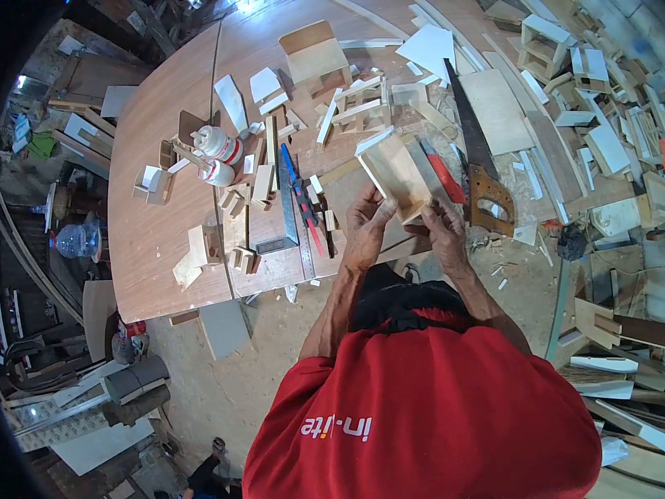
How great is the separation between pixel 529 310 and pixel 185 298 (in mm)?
1632

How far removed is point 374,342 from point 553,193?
1.715 ft

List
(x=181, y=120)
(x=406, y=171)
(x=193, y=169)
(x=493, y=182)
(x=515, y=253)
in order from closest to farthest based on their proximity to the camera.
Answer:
1. (x=406, y=171)
2. (x=493, y=182)
3. (x=181, y=120)
4. (x=193, y=169)
5. (x=515, y=253)

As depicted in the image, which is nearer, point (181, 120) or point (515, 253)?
point (181, 120)

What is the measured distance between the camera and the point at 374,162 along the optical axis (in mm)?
346

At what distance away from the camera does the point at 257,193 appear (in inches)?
23.90

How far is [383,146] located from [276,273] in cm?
40.4

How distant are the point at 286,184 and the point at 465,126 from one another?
440 millimetres

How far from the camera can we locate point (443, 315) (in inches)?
15.26

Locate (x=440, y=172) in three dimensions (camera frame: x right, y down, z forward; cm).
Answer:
(22.5, -16.5, 49.0)

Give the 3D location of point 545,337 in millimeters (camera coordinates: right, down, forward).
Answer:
(1240, 520, 1050)

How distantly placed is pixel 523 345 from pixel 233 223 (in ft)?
2.259

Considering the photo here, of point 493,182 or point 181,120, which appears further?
point 181,120

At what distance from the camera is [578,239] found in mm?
958

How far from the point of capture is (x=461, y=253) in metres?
0.356

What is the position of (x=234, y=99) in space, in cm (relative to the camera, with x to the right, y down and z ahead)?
(-31.4, -45.7, 65.1)

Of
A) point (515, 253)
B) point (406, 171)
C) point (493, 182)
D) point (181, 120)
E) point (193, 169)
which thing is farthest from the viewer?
point (515, 253)

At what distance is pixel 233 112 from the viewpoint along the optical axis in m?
0.650

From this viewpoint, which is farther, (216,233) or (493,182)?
(216,233)

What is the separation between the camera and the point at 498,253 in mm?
1139

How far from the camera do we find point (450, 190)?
47.8 centimetres

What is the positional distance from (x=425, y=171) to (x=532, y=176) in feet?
0.878

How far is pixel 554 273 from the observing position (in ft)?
3.406
